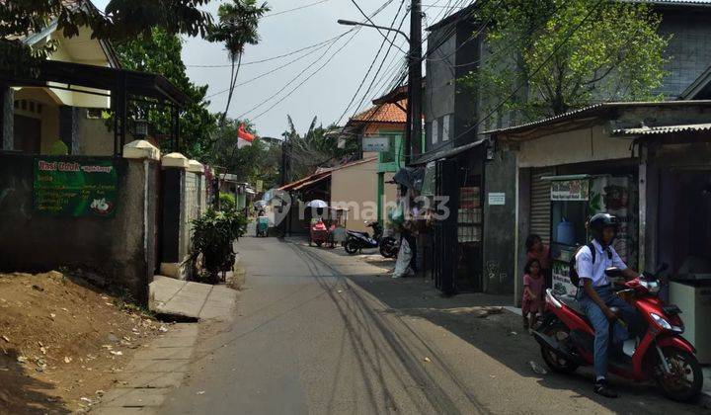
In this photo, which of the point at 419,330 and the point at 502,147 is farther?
the point at 502,147

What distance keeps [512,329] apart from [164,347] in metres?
5.17

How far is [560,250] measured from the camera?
33.0ft

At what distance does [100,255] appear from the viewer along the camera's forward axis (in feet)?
32.7

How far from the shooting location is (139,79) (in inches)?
427

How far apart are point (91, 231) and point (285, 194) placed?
110 feet

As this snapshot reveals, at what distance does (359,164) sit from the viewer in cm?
3659

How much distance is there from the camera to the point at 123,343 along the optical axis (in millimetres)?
8234

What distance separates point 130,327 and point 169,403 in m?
3.47

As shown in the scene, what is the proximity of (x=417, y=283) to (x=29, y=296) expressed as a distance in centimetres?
1003

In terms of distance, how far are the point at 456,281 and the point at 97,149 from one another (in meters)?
11.1

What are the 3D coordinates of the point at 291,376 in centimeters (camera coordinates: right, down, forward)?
(-67, 178, 674)

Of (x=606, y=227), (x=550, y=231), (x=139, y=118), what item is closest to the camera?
(x=606, y=227)

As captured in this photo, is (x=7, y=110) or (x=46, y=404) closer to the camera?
(x=46, y=404)

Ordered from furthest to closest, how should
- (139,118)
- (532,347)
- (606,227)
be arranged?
(139,118) > (532,347) > (606,227)

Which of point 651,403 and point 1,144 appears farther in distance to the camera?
point 1,144

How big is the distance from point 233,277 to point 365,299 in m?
4.44

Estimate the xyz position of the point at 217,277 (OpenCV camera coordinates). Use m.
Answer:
(-3.14, 1.59, 14.59)

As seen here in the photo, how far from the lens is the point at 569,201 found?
30.8ft

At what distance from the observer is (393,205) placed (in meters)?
29.7

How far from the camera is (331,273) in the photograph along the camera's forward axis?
61.8ft

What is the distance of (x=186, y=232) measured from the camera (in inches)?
543

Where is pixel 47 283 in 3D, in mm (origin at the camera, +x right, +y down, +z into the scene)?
(-4299, 1056, 8938)
